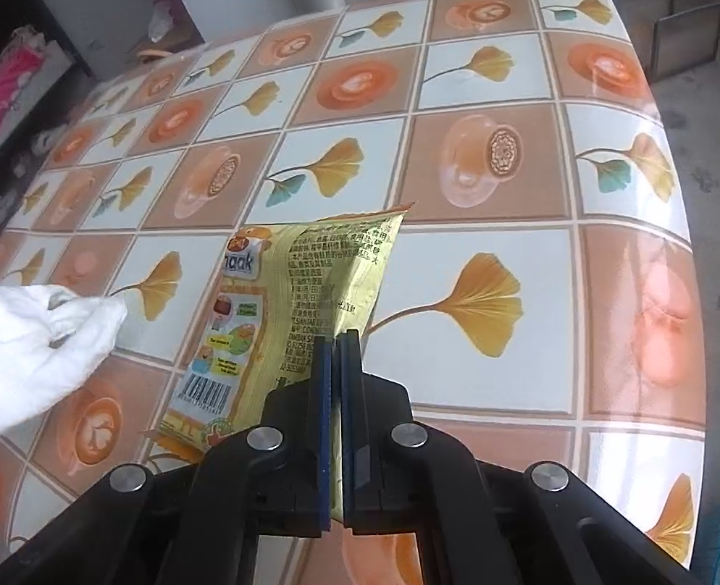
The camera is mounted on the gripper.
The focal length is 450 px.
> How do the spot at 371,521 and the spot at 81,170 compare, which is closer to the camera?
The spot at 371,521.
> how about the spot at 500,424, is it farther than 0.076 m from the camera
Yes.
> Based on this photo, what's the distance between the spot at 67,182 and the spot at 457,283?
~0.448 m.
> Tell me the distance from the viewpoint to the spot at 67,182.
~0.416 m.
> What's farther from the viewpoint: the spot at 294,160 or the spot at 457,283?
The spot at 294,160.
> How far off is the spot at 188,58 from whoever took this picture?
~0.474 m.
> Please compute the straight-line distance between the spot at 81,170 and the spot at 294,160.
~0.301 m.
